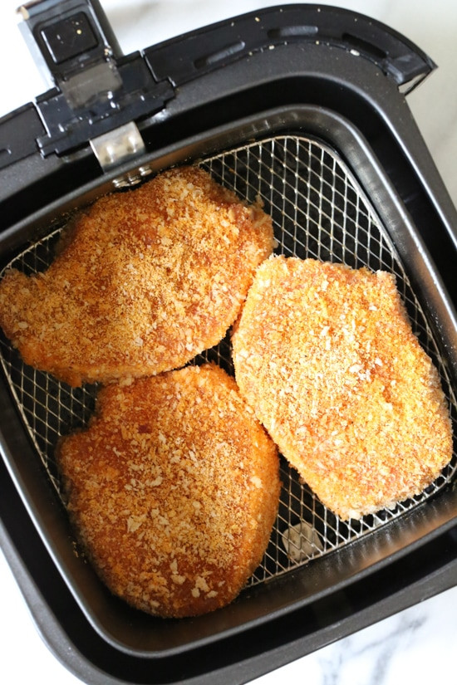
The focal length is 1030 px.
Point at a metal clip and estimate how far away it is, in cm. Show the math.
Pixel: (118, 145)
Edge pixels: (95, 156), (140, 134)
Span in the image = sqrt((140 - 95)^2 + (156 - 134)^2) = 50 px
Physical span: about 2.5 cm
Distance from the camera = focal length * physical span / span in the image = 1030 * 2.5 / 50 = 51.5 cm
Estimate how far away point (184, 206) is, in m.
0.586
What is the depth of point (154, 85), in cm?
51.3
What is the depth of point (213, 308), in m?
0.591
